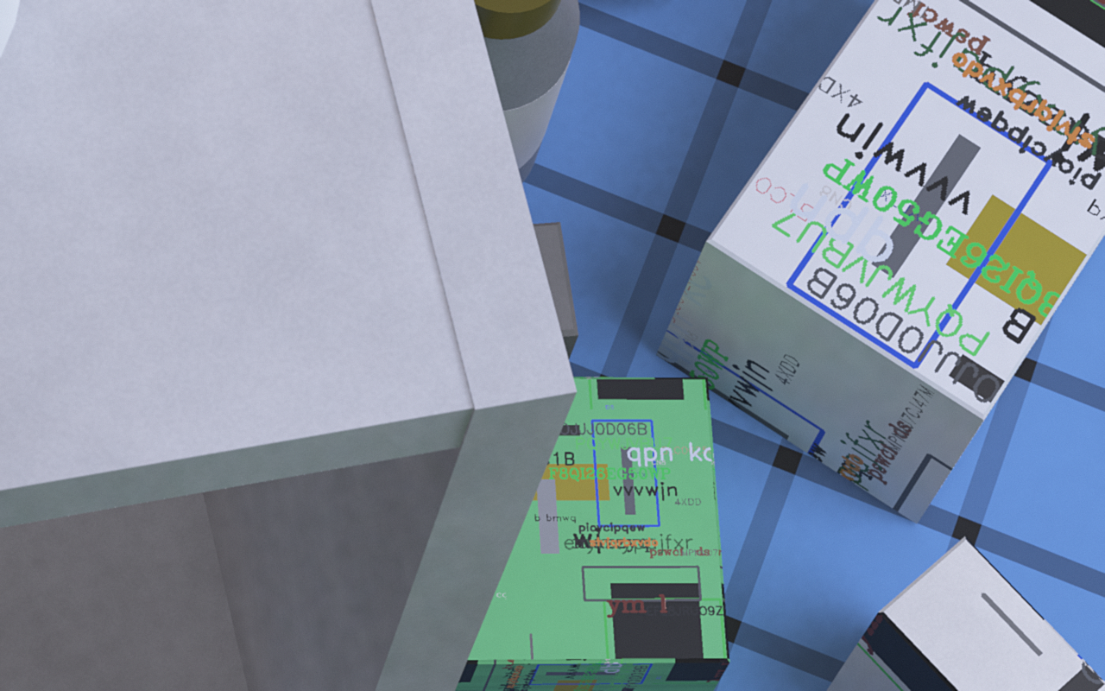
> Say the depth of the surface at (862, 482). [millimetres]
1020
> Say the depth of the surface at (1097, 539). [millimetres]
1028
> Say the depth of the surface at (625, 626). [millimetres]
970
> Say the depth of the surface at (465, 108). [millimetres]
702
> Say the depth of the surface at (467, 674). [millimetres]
968
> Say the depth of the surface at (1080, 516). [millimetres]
1029
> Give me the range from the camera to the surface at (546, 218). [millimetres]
1039
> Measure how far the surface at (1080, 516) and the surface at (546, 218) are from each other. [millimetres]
146
